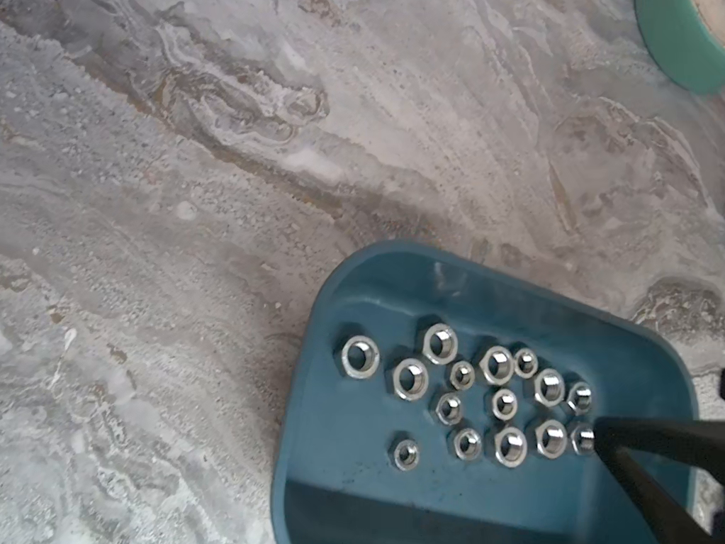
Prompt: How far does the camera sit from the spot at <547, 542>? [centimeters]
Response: Approximately 30.1 cm

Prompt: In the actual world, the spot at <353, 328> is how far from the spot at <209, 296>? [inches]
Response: Approximately 3.3 in

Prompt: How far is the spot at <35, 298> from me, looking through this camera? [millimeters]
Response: Approximately 233 mm

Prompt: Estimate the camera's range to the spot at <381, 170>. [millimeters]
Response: Approximately 313 mm

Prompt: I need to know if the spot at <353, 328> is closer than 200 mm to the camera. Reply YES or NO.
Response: NO

